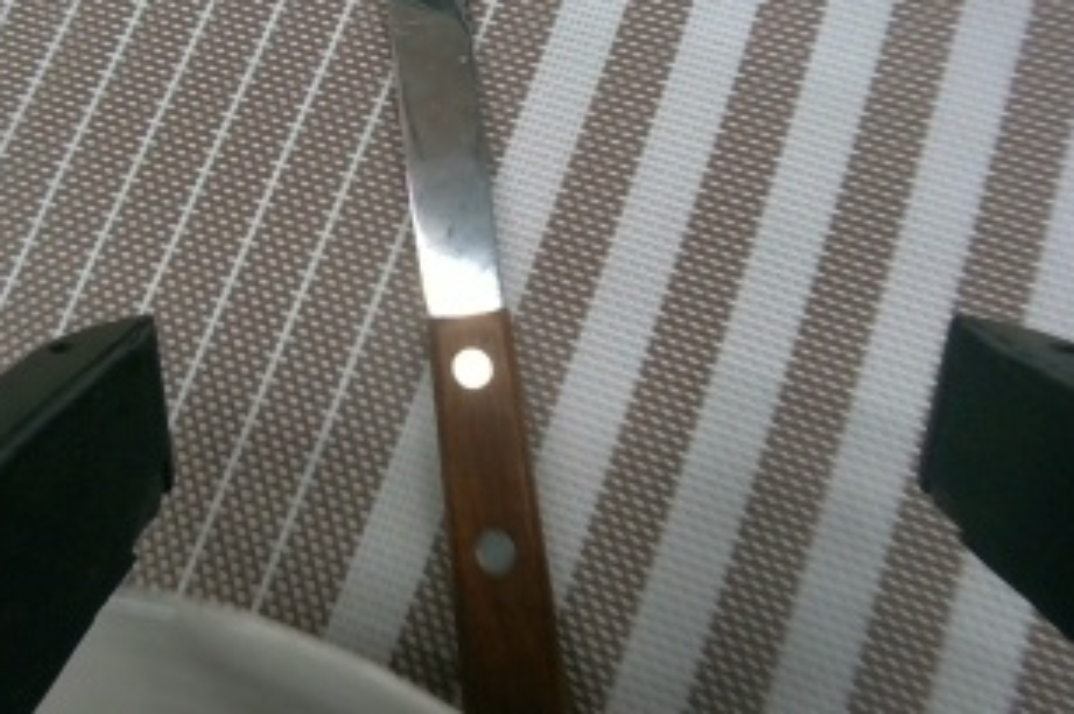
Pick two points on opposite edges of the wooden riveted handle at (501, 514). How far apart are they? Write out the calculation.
Physical size ~ 1.3 cm
Edges: (450, 520), (537, 510)
Size in pixels = sqrt((537 - 450)**2 + (520 - 510)**2) = 88 px
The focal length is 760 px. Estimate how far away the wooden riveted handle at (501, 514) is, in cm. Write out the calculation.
Depth = focal length * physical size / size in pixels = 760 * 1.3 / 88 = 11.2 cm
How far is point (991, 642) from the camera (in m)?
0.115
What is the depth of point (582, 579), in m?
0.120
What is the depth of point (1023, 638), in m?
0.115
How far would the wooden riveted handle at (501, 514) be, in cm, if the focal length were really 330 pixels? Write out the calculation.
Depth = focal length * physical size / size in pixels = 330 * 1.3 / 88 = 4.9 cm
